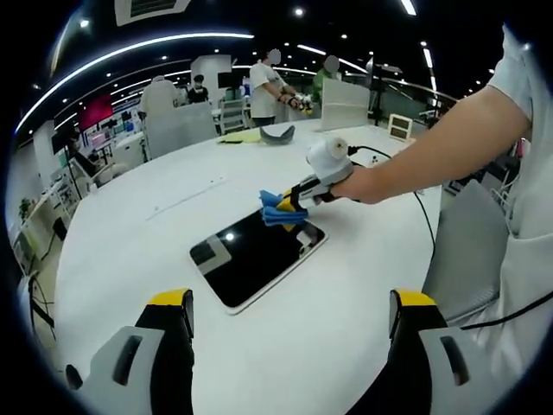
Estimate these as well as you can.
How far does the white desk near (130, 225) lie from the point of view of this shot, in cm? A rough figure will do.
37 cm
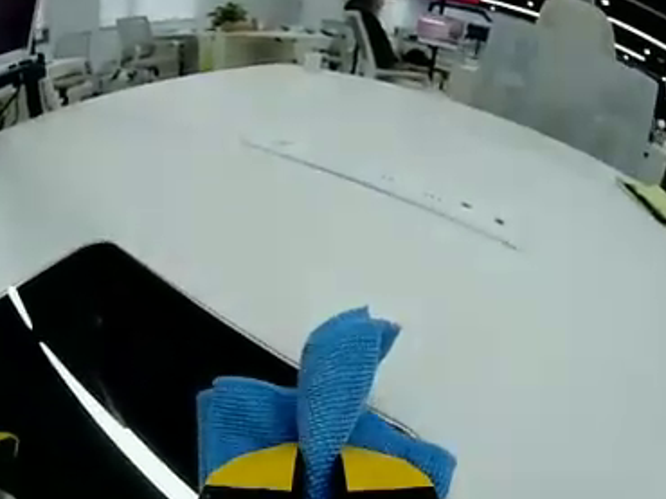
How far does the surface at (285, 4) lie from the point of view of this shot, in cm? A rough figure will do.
523 cm
